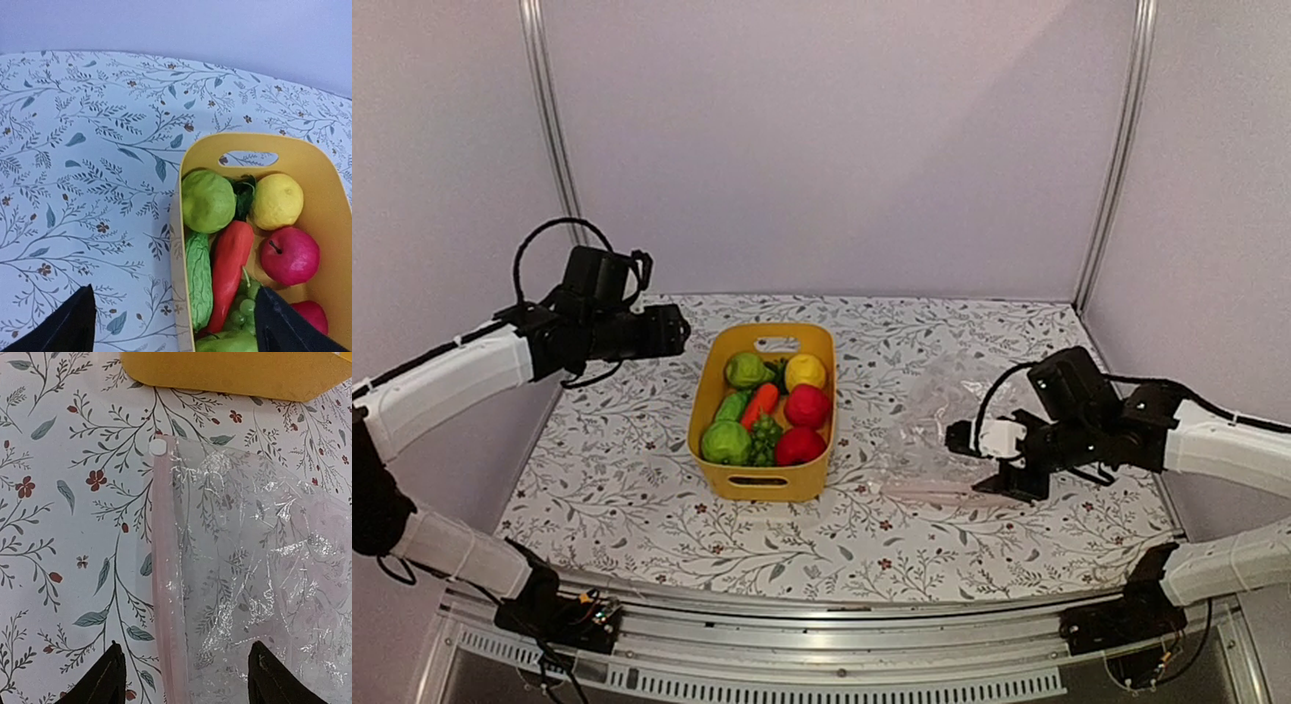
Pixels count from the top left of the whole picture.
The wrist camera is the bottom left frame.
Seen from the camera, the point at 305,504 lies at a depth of 26.7 cm.
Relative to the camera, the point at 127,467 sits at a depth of 21.2 cm.
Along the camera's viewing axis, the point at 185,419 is 23.8 cm out.
